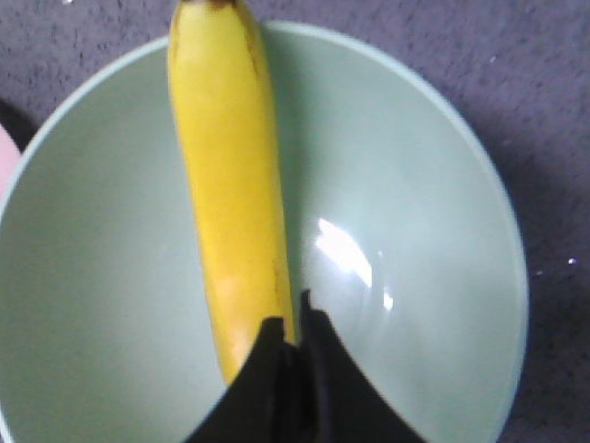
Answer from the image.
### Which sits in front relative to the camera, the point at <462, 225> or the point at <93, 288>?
The point at <462, 225> is the nearer one.

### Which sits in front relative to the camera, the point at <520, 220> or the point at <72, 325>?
The point at <72, 325> is the nearer one.

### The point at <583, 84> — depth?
283 mm from the camera.

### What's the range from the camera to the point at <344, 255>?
Estimated at 280 mm.

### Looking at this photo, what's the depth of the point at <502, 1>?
About 293 mm.

